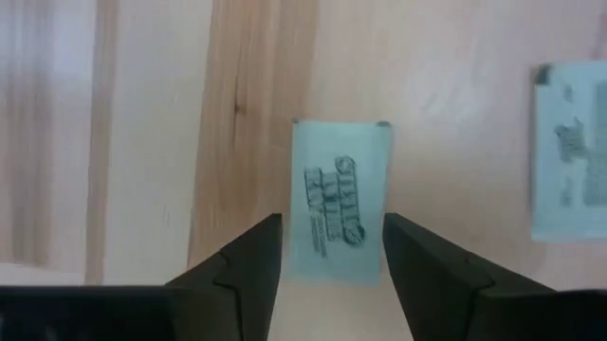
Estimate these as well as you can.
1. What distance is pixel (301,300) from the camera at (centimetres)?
Roughly 12 centimetres.
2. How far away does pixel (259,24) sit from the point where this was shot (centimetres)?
Somewhere near 11 centimetres.
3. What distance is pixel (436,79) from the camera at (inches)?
About 4 inches.
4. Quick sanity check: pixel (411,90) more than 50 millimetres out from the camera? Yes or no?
yes
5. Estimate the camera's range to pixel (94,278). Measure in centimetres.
Looks like 13 centimetres.
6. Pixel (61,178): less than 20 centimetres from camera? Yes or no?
yes
